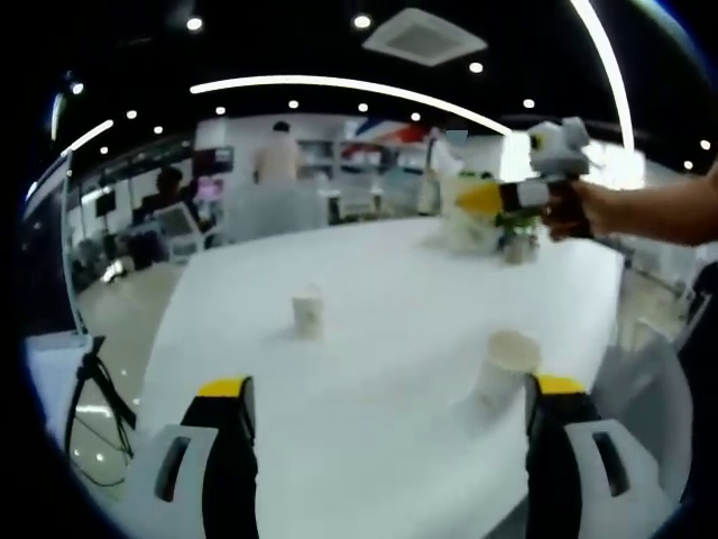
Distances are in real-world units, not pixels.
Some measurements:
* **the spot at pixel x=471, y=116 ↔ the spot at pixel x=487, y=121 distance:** 57.3cm
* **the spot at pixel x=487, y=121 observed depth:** 437.2cm
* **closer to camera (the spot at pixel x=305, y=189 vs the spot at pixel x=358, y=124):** the spot at pixel x=305, y=189
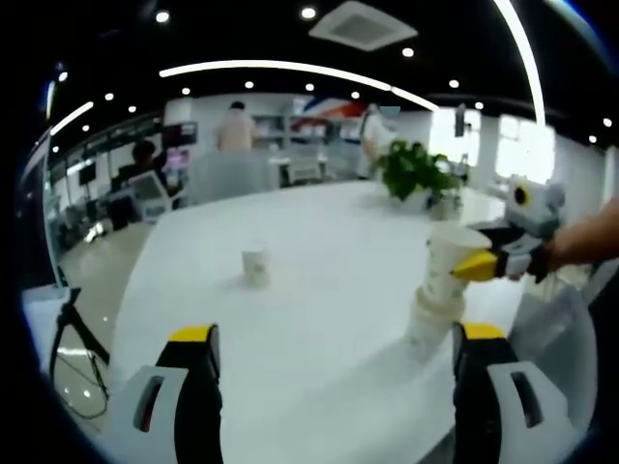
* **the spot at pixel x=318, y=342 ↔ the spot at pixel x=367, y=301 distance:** 13.0cm
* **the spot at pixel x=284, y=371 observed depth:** 23.5cm
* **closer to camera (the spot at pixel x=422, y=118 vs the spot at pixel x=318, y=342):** the spot at pixel x=318, y=342
